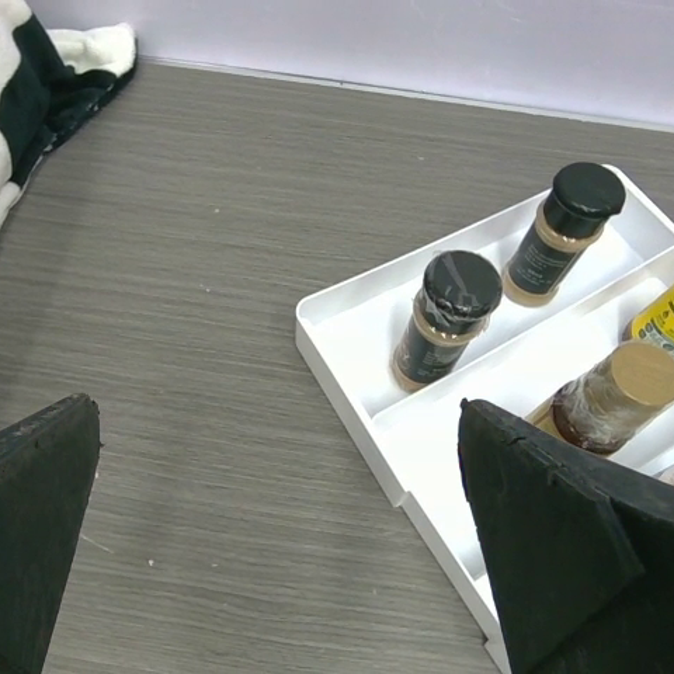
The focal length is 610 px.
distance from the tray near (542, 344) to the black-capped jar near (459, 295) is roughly 0.137 m
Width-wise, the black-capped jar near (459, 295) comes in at 0.037 m.
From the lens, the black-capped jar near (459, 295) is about 0.309 m away.
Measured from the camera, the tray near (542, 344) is 0.413 m away.
